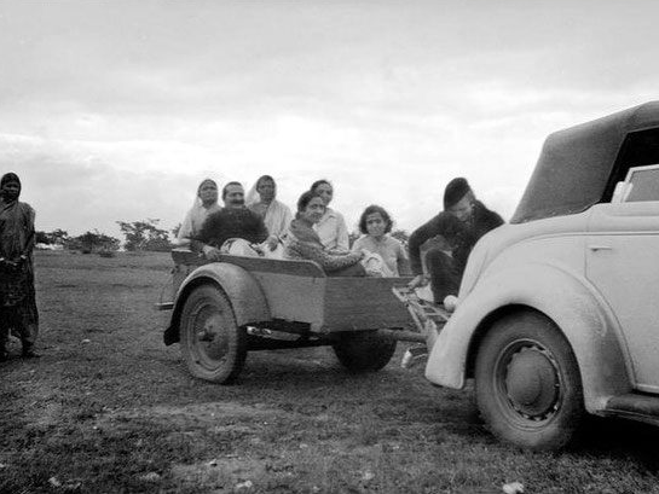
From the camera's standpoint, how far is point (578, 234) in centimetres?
367

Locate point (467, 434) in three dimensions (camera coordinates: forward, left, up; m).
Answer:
(4.24, -0.79, -1.07)

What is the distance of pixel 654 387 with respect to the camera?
3.40 m

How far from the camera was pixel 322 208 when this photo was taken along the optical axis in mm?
6134

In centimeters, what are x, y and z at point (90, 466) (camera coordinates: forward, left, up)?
(359, 114, -105)

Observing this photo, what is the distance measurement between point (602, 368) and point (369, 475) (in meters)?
1.20

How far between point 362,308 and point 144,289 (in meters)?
10.4

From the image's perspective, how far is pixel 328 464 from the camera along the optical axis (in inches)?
144

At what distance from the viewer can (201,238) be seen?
266 inches

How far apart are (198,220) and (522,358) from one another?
497cm

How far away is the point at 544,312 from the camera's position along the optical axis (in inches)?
143

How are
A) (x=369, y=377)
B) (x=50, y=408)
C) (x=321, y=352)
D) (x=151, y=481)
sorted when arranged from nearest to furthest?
(x=151, y=481)
(x=50, y=408)
(x=369, y=377)
(x=321, y=352)

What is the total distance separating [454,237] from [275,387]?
1.87m

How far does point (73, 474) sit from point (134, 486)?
1.19ft

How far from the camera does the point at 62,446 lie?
4.00m

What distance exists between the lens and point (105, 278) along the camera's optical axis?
679 inches

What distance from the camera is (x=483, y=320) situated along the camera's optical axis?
3.97 metres

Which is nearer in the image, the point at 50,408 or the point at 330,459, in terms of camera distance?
the point at 330,459

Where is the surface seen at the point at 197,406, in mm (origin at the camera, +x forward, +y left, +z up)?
(5093, 895, -1085)

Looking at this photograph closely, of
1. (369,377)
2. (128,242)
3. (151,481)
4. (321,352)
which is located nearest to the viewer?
(151,481)

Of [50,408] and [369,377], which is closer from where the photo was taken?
[50,408]

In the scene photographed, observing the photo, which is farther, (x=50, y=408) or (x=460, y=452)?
(x=50, y=408)

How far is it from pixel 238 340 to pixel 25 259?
111 inches
